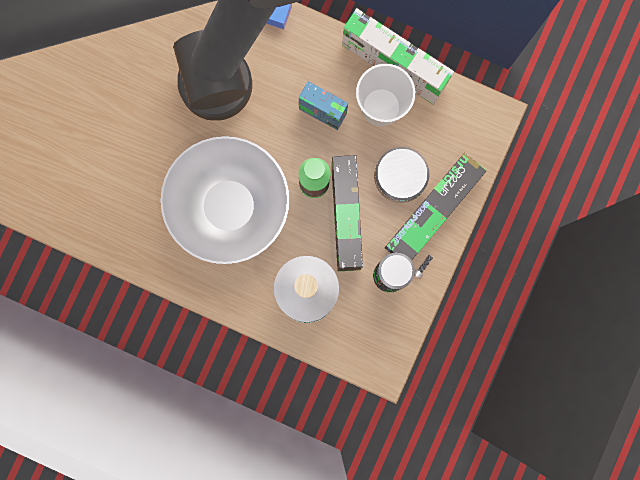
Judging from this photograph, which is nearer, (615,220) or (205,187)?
(205,187)

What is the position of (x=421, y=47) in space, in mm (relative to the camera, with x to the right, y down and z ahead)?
(252, -478, 2547)

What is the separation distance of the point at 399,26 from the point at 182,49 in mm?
1141

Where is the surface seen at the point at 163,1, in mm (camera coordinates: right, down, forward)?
(-174, -265, 1138)

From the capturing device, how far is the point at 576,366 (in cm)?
179.4

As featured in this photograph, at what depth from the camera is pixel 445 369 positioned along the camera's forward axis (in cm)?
247.4

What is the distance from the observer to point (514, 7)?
2149 millimetres

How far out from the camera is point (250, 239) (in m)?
1.601

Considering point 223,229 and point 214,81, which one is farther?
point 223,229

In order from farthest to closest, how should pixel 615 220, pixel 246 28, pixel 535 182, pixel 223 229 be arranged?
pixel 535 182 > pixel 615 220 > pixel 223 229 > pixel 246 28

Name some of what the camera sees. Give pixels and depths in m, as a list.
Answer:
- box (347, 213): 1.537 m

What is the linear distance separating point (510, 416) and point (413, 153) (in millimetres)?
769

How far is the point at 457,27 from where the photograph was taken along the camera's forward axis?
7.917 ft

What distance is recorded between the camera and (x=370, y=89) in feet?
5.323

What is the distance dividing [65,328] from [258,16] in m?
1.329

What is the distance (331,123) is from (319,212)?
0.141 m

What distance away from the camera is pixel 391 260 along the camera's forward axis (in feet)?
4.868

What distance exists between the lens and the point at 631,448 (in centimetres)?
246.1
